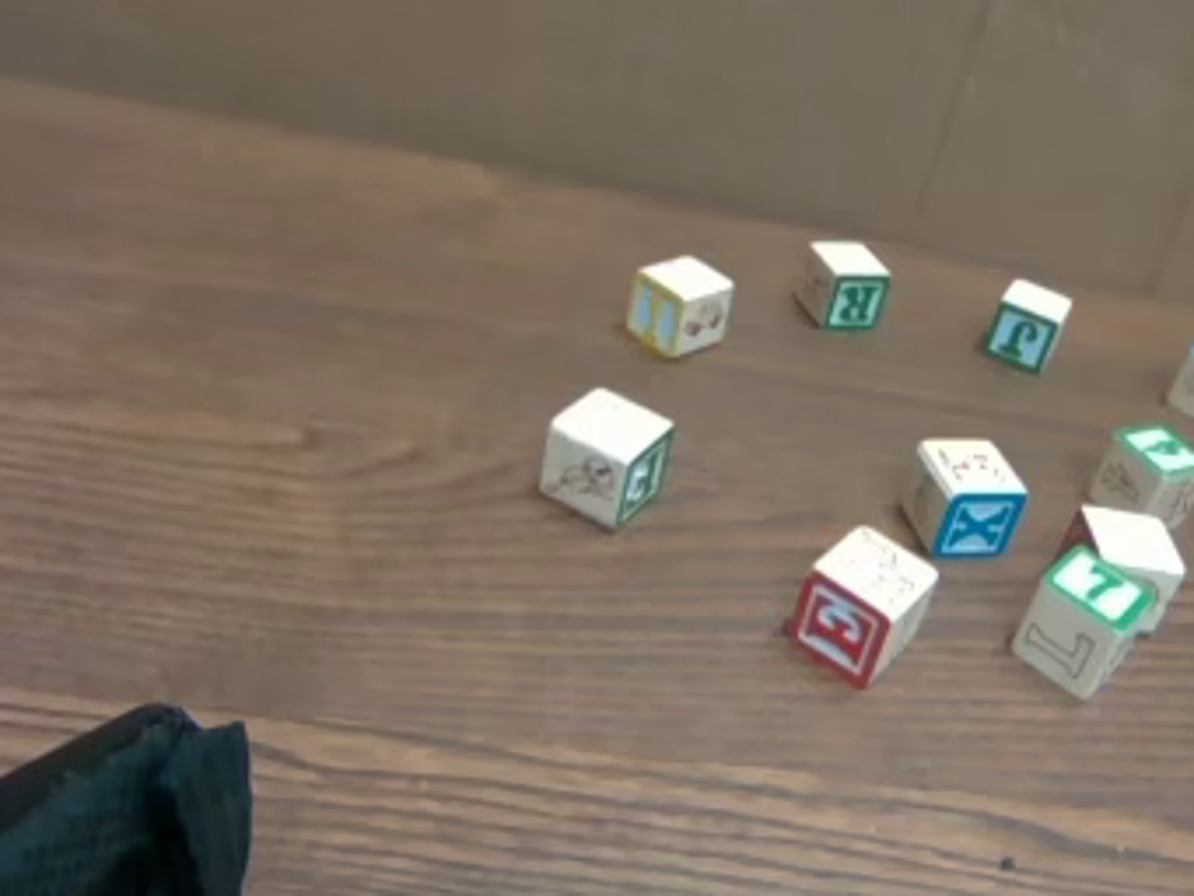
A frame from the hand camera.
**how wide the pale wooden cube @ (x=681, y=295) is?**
About 4.2 centimetres

